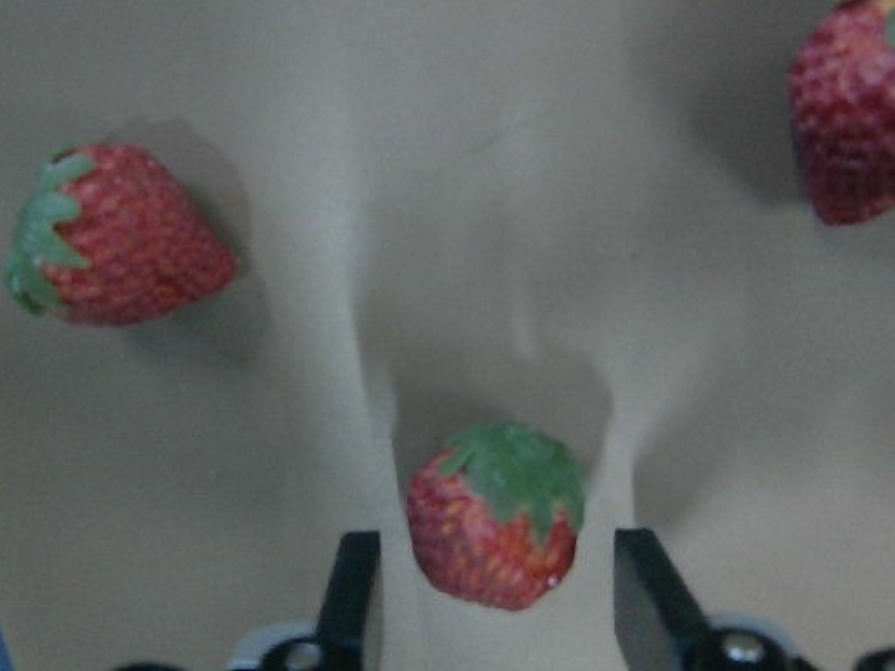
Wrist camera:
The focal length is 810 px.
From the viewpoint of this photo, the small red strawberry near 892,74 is 4.2in away.
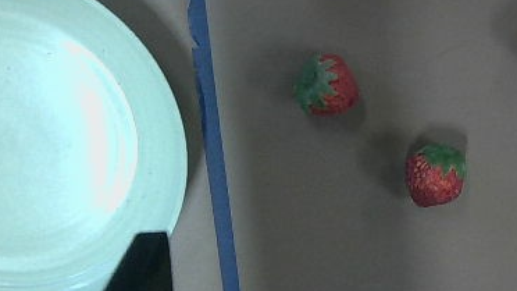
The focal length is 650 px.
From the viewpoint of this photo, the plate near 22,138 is 13.4in away.
